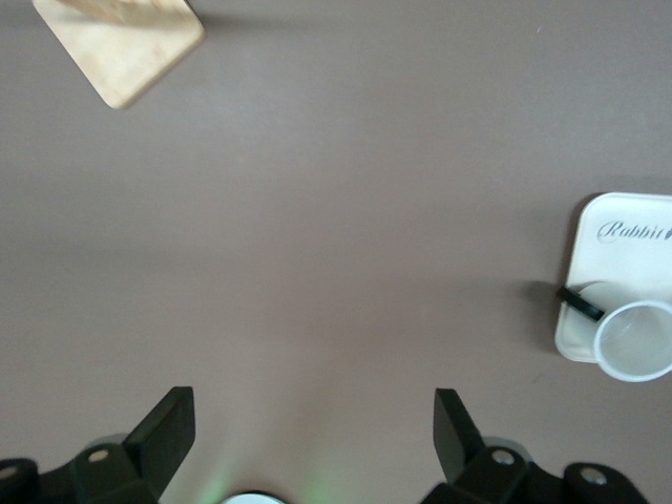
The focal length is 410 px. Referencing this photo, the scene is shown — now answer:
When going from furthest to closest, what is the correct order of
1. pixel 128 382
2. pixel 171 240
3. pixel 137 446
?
pixel 128 382, pixel 171 240, pixel 137 446

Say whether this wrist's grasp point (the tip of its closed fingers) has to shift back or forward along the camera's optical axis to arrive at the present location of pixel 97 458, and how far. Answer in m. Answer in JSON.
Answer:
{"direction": "back", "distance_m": 0.061}

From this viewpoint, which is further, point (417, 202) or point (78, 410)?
point (78, 410)

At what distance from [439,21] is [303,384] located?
0.51m

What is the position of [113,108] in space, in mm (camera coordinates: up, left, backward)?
(194, 296, -529)

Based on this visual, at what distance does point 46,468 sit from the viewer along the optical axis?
0.69 metres

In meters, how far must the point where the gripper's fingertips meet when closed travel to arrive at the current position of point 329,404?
0.46

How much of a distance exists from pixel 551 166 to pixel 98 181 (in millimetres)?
593

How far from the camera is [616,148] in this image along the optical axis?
1.563ft

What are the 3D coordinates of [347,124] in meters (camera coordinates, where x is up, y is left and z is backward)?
(0.163, -0.009, -0.503)

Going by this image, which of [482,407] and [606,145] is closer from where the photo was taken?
[606,145]

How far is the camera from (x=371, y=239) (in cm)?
53.5

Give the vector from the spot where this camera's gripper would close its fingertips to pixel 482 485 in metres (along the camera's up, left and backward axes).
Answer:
(0.010, -0.043, 0.072)

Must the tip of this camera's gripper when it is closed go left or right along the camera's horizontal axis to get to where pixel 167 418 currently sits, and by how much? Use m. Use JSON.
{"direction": "left", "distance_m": 0.044}

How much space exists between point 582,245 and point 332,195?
1.045 feet

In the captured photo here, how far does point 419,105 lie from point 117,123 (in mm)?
393

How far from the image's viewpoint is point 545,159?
0.49m

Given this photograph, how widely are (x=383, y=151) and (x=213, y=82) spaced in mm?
231

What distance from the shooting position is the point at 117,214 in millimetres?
565

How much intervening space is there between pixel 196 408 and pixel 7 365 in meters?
0.32

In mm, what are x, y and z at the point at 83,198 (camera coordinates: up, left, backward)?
(80, 358, -565)

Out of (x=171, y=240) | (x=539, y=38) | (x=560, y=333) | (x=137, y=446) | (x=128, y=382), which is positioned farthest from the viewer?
(x=128, y=382)

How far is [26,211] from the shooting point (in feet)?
1.90

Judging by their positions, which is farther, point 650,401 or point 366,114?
point 650,401

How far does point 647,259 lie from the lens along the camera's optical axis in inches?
19.67

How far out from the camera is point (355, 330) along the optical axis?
1.861ft

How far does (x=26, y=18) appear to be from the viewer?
0.51 meters
